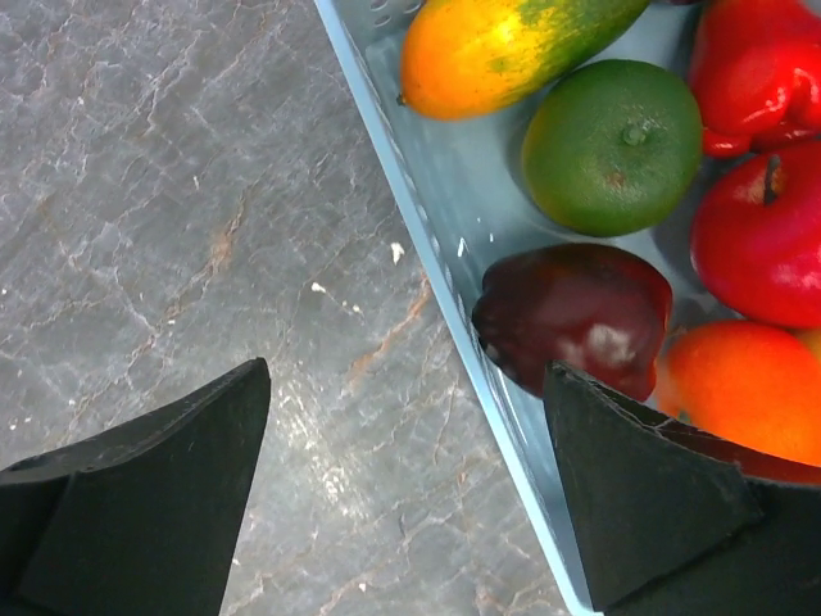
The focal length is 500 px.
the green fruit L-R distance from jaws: Right: 9 cm.
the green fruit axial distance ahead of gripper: 10 cm.
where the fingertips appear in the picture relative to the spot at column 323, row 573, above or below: Above.
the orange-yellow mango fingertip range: 13 cm.
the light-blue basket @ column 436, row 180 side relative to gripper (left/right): Right.
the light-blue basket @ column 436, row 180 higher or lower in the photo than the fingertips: Higher.
